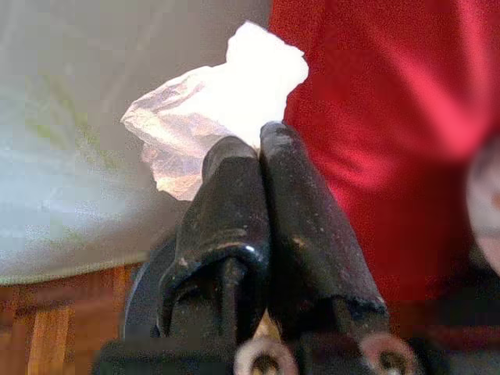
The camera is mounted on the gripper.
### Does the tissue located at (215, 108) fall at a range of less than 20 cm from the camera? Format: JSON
{"estimate": true}

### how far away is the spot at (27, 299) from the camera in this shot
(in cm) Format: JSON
{"estimate_cm": 77.1}

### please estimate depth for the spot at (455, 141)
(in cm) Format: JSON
{"estimate_cm": 27.9}

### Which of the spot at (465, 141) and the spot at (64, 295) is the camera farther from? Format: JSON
{"estimate": "spot at (64, 295)"}

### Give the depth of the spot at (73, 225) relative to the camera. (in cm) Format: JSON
{"estimate_cm": 59.4}

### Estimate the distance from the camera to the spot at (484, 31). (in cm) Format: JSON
{"estimate_cm": 17.9}

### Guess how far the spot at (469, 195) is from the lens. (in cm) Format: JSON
{"estimate_cm": 32.3}

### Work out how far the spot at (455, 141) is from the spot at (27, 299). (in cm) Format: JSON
{"estimate_cm": 93.3}

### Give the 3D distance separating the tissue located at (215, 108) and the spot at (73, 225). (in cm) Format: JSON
{"estimate_cm": 60.6}

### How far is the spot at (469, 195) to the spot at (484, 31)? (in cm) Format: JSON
{"estimate_cm": 19.7}

